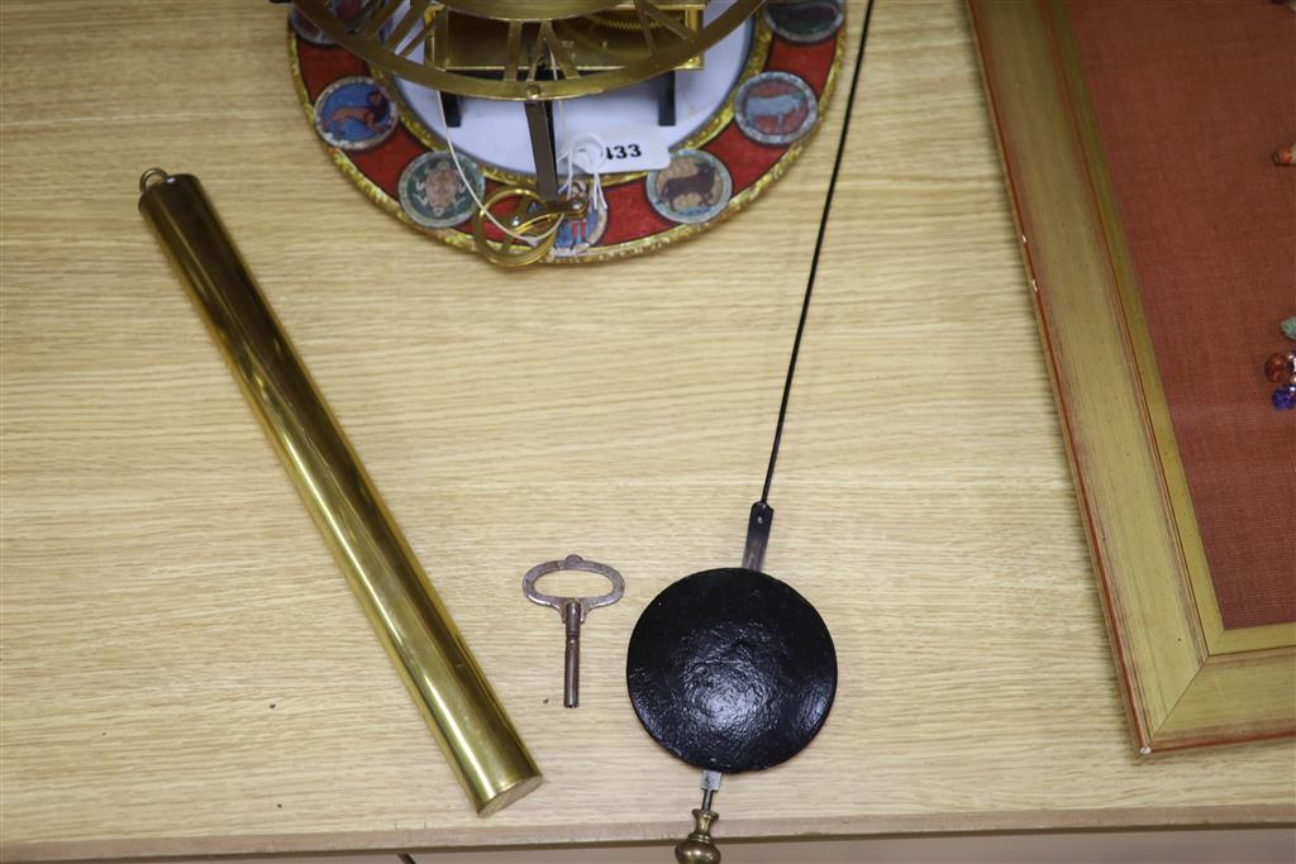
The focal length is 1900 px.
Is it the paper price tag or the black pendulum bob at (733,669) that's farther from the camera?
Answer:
paper price tag
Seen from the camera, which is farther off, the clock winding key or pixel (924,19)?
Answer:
pixel (924,19)
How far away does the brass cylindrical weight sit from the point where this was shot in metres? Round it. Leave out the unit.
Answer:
0.86
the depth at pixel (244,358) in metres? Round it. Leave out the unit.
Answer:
0.89
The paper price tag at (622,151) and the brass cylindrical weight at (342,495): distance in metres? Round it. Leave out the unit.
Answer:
0.22
